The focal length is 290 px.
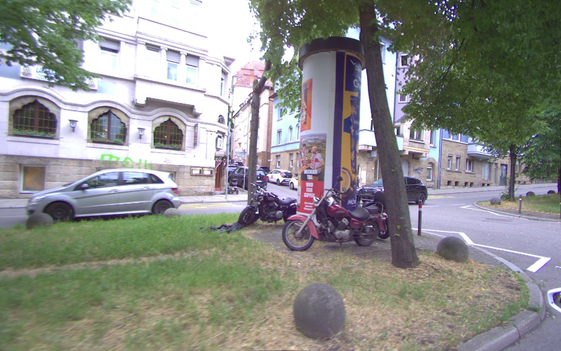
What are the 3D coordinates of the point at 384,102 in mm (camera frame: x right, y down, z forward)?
(1596, -1140, 4531)

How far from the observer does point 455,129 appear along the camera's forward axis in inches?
224

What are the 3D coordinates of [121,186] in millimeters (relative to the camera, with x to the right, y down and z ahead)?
(-5082, 276, 9053)

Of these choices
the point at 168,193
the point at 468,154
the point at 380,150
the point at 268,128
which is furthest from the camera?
the point at 268,128

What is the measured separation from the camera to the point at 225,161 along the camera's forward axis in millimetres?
16494

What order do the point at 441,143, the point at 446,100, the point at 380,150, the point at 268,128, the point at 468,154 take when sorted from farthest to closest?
1. the point at 268,128
2. the point at 468,154
3. the point at 441,143
4. the point at 446,100
5. the point at 380,150

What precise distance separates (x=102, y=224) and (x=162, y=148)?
11.2 meters

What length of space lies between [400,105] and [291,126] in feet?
90.5

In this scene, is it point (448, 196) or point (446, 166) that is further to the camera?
point (446, 166)

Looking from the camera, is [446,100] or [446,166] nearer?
[446,100]

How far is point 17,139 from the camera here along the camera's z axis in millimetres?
13387

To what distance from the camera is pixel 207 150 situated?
17988 millimetres

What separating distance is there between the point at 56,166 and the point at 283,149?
935 inches

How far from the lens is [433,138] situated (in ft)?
99.7

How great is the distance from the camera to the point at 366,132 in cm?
2375

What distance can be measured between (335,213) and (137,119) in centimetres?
1447

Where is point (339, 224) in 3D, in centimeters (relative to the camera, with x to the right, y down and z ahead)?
(106, 85, 540)

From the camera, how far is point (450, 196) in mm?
21183

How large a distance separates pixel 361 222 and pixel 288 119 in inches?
1150

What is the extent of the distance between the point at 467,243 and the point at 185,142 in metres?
15.1

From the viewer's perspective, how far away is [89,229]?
5839 millimetres

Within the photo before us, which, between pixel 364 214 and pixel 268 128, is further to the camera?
pixel 268 128

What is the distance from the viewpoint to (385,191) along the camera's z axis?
442 cm
